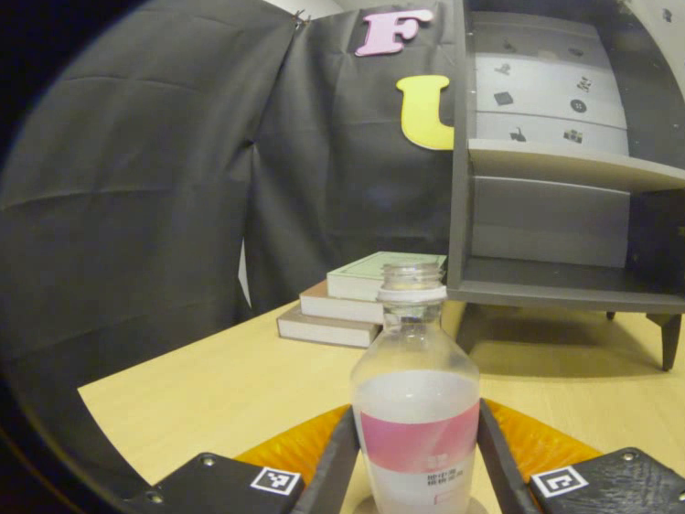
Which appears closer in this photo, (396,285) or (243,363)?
(396,285)

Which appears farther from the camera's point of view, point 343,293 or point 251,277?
point 251,277

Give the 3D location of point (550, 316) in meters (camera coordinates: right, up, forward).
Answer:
(0.452, -0.153, 0.513)

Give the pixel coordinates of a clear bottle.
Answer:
[417, 428]

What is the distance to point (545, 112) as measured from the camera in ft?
1.54

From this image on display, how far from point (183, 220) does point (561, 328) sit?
105.9 cm

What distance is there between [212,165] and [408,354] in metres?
0.98

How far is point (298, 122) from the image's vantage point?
95.3 centimetres

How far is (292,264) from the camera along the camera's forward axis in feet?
3.43

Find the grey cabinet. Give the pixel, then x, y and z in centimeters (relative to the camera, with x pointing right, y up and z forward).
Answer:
(567, 172), at (34.6, 16.3, 34.5)

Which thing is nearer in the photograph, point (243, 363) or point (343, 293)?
point (243, 363)

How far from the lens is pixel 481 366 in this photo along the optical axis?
1.220ft

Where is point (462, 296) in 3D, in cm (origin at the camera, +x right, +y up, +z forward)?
(14.7, -5.7, 33.6)

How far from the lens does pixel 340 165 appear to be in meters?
0.92

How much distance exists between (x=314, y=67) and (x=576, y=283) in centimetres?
119.7

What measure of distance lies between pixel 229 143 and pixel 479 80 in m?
0.82

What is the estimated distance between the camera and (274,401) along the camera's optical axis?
342 mm

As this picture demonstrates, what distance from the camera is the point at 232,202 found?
3.185 feet

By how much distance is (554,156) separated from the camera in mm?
273
